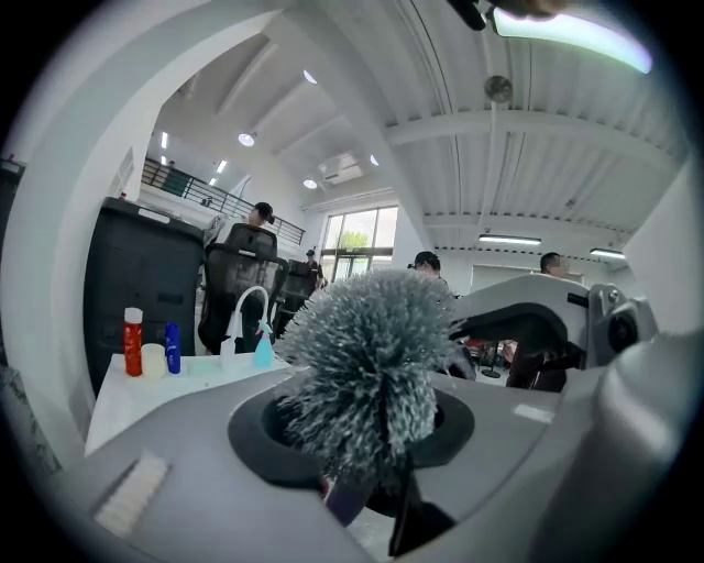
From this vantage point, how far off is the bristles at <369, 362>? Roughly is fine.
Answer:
Its depth is about 6 cm.
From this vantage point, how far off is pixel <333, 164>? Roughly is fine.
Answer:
Its depth is about 460 cm.
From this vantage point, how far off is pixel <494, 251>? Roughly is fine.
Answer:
Its depth is about 378 cm.
